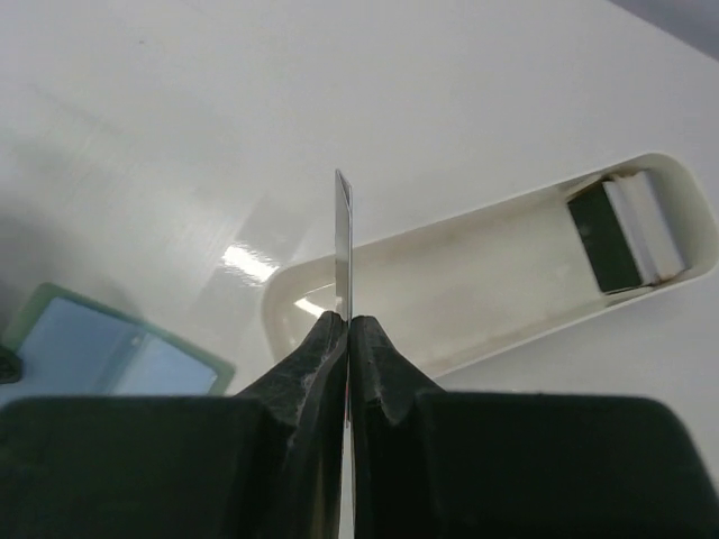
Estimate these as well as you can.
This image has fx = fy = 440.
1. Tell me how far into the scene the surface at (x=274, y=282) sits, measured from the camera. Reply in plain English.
The surface at (x=274, y=282) lies at roughly 0.355 m from the camera.
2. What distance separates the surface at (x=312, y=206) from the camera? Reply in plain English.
Seen from the camera, the surface at (x=312, y=206) lies at a depth of 0.375 m.
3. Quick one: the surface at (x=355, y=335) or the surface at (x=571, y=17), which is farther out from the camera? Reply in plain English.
Between the surface at (x=355, y=335) and the surface at (x=571, y=17), the one that lies farther from the camera is the surface at (x=571, y=17).
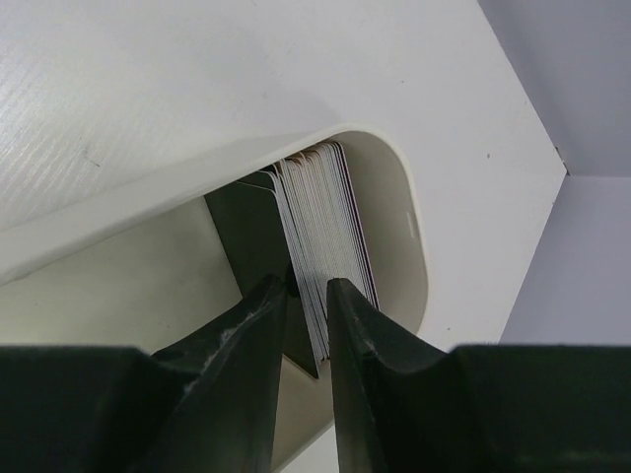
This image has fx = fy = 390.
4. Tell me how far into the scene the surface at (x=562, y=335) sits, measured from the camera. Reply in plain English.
The surface at (x=562, y=335) lies at roughly 0.367 m from the camera.
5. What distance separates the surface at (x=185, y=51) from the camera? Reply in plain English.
Seen from the camera, the surface at (x=185, y=51) lies at a depth of 0.169 m.
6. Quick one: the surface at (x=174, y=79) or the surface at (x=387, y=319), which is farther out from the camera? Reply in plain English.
Between the surface at (x=174, y=79) and the surface at (x=387, y=319), the one that lies farther from the camera is the surface at (x=174, y=79).
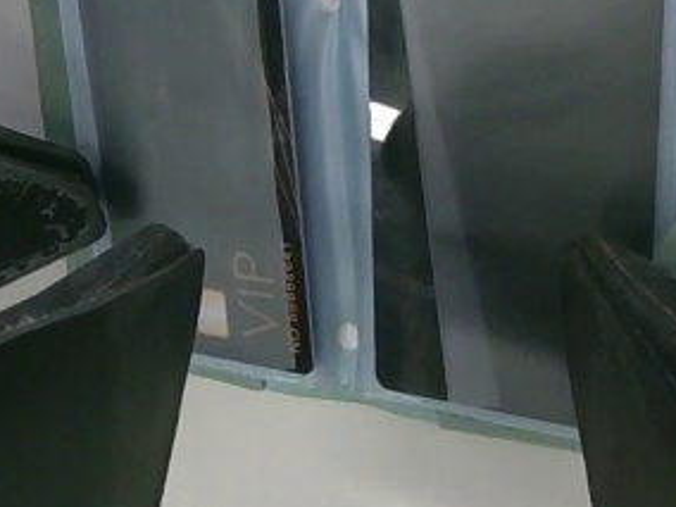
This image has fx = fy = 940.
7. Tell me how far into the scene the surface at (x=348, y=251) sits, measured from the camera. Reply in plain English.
The surface at (x=348, y=251) lies at roughly 0.191 m from the camera.
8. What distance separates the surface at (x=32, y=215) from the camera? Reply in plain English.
Seen from the camera, the surface at (x=32, y=215) lies at a depth of 0.199 m.
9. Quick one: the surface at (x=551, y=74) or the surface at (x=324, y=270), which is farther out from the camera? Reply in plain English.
Between the surface at (x=551, y=74) and the surface at (x=324, y=270), the one that lies farther from the camera is the surface at (x=324, y=270).
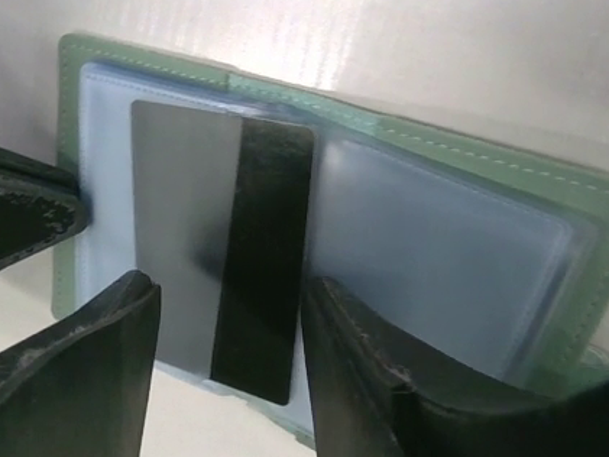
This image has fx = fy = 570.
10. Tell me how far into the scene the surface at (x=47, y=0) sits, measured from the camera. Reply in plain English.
The surface at (x=47, y=0) lies at roughly 0.163 m from the camera.
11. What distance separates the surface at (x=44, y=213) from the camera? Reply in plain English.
Seen from the camera, the surface at (x=44, y=213) lies at a depth of 0.160 m.
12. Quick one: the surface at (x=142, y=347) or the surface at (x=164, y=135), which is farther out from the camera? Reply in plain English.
Between the surface at (x=142, y=347) and the surface at (x=164, y=135), the one that lies farther from the camera is the surface at (x=164, y=135).
